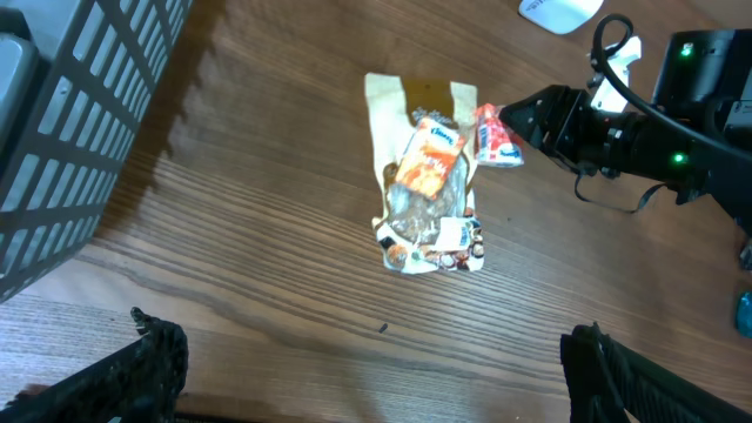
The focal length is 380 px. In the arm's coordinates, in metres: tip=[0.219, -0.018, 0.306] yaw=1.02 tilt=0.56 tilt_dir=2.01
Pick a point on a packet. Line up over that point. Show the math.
Packet: pixel (427, 227)
Spot straight below the gripper: (277, 245)
Offset right in the image ≈ 0.162 m
Offset up in the image ≈ 0.019 m
Image right, in the arm's axes = (cos(yaw), sin(yaw)) = (cos(1.02), sin(1.02)) = (0.523, 0.852)
Image up, in the arm's axes = (-sin(yaw), cos(yaw)) = (-0.852, 0.523)
Move = offset right · image right + offset up · image up = 0.162 · (0.523, 0.852) + 0.019 · (-0.852, 0.523) = (0.069, 0.148) m
Goal = tip + move = (0.219, -0.018) + (0.069, 0.148) = (0.288, 0.130) m
Length of the move = √(0.069² + 0.148²) = 0.163 m
Lined up before moving (within 0.02 m)? 0.163 ≥ 0.02, so no
